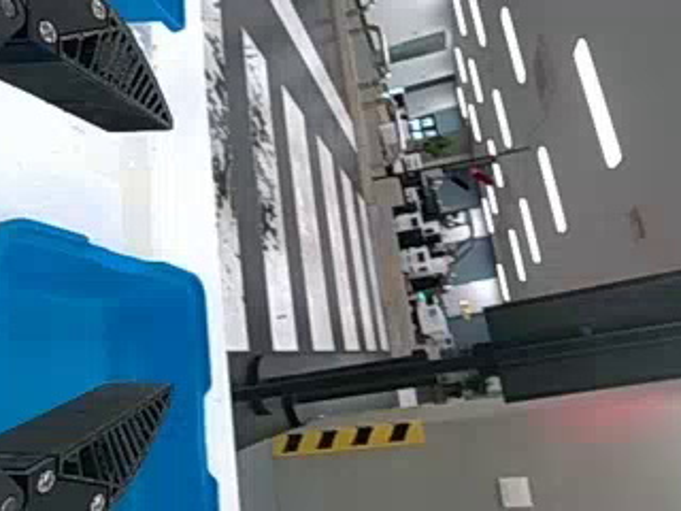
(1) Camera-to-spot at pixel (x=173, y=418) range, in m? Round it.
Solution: The camera is 0.5 m from the spot at pixel (x=173, y=418).
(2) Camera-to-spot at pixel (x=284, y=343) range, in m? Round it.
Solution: The camera is 2.9 m from the spot at pixel (x=284, y=343).
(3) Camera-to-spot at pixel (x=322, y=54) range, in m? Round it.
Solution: The camera is 5.9 m from the spot at pixel (x=322, y=54).
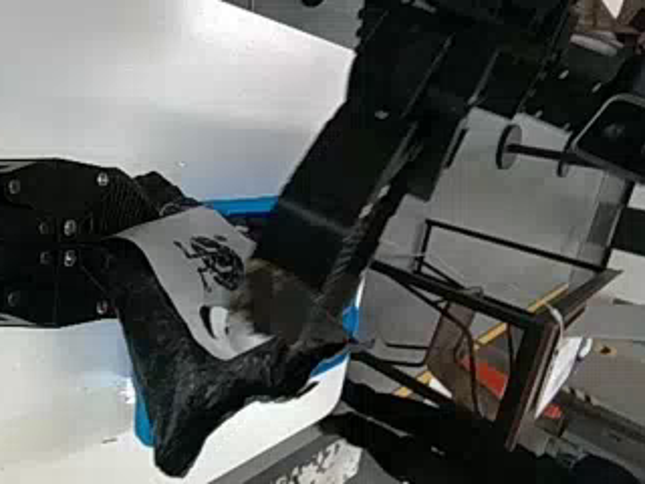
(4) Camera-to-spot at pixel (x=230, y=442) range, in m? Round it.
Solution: The camera is 0.6 m from the spot at pixel (x=230, y=442).
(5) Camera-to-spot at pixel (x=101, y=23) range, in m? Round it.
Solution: The camera is 0.4 m from the spot at pixel (x=101, y=23).
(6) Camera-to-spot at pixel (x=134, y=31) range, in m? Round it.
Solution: The camera is 0.4 m from the spot at pixel (x=134, y=31).
